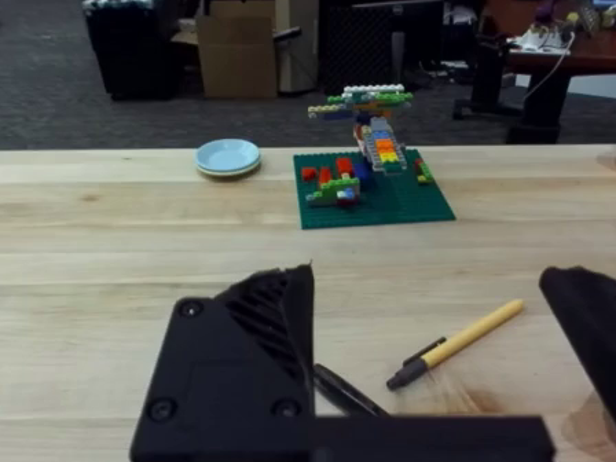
Is point [139, 121] out past 7.4 ft from the camera?
Yes.
how far is it point [8, 17] to point [315, 39]
(Unit: feet) Just the number.
12.3
Would you say point [442, 132] or point [14, 283] is farther from the camera?
point [442, 132]
I'd like to know the distance between point [553, 43] and point [437, 305]. (Unit: feet) Just the number.
4.0
